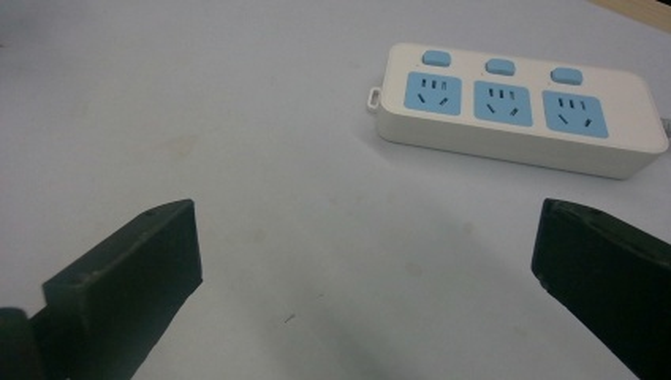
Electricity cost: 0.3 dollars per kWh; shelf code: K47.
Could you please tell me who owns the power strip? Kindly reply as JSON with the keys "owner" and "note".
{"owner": null, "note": "Sorry, the photo can't show who owns the power strip."}
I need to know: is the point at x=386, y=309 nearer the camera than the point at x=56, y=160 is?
yes
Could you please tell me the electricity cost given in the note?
0.3 dollars per kWh.
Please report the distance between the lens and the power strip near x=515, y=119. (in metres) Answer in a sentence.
The distance between the camera and the power strip near x=515, y=119 comes out to 0.205 m.
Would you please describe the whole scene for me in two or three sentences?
A power strip with three outlets and three switches rests on a pale, mostly bare surface towards the upper right. Two dark gripper fingers reach in from the lower left and right, with nothing held between them. There are a few faint marks on the surface.
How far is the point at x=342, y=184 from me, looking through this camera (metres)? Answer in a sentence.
Seen from the camera, the point at x=342, y=184 lies at a depth of 0.216 m.
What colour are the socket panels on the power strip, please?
Light blue.
